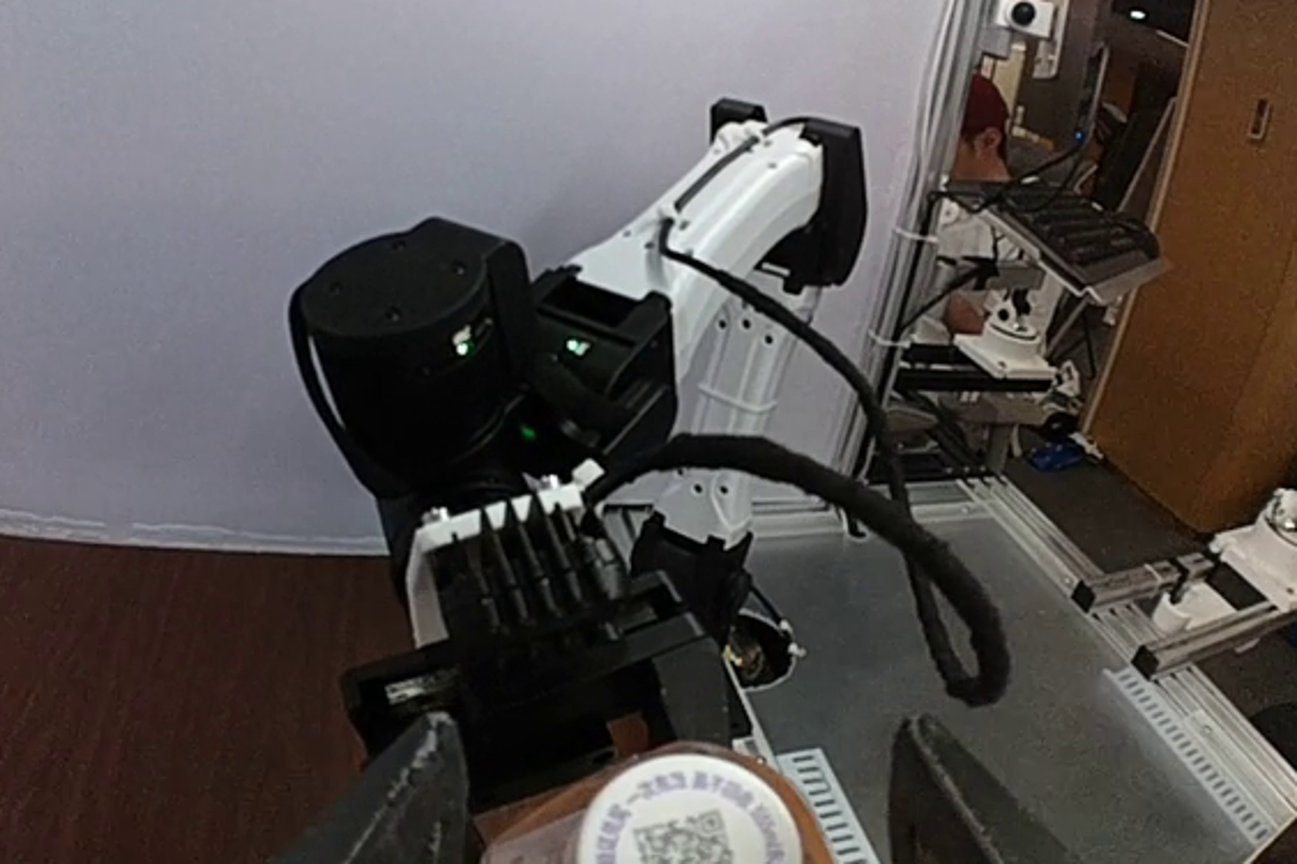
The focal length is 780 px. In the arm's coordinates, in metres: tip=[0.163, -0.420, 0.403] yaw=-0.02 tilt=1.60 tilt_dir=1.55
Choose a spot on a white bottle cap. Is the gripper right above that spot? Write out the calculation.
White bottle cap: at (687, 816)
Going straight down, the gripper lands at: (678, 759)
Offset right in the picture: about 0.001 m
Offset up in the picture: about -0.008 m
Picture right, in the arm's axes = (cos(yaw), sin(yaw)) = (cos(-0.02), sin(-0.02)) = (1.000, -0.020)
Picture up, in the arm's axes = (-sin(yaw), cos(yaw)) = (0.020, 1.000)
Move = offset right * picture right + offset up * picture up = 0.001 * (1.000, -0.020) + (-0.008) * (0.020, 1.000) = (0.001, -0.008) m
Target = tip + move = (0.163, -0.420) + (0.001, -0.008) = (0.164, -0.428) m
Length of the move = sqrt(0.001^2 + (-0.008)^2) = 0.008 m
Lined up (within 0.02 m)? 0.008 < 0.02, so yes
